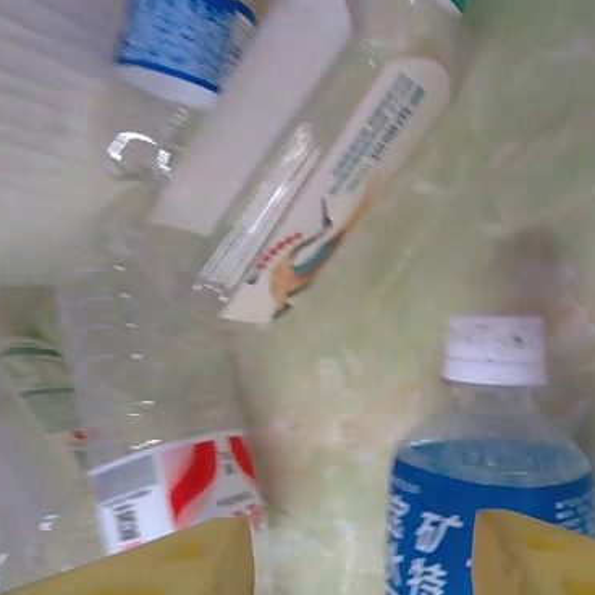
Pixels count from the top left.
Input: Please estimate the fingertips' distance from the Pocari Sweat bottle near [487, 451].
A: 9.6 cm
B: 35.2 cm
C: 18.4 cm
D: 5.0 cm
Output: A
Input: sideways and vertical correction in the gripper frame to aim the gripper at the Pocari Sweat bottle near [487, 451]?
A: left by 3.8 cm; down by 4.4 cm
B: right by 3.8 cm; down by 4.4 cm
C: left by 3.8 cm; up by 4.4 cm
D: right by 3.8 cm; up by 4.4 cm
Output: B
